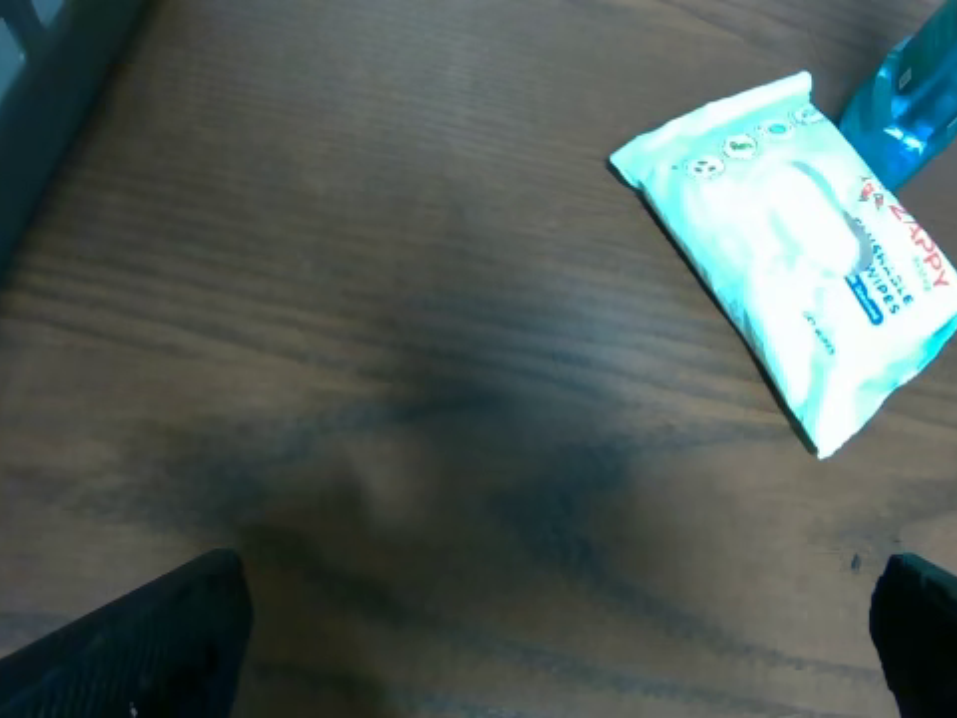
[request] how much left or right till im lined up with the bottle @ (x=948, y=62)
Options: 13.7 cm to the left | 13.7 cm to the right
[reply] 13.7 cm to the right
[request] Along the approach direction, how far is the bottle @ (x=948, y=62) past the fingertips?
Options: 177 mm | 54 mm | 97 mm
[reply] 177 mm
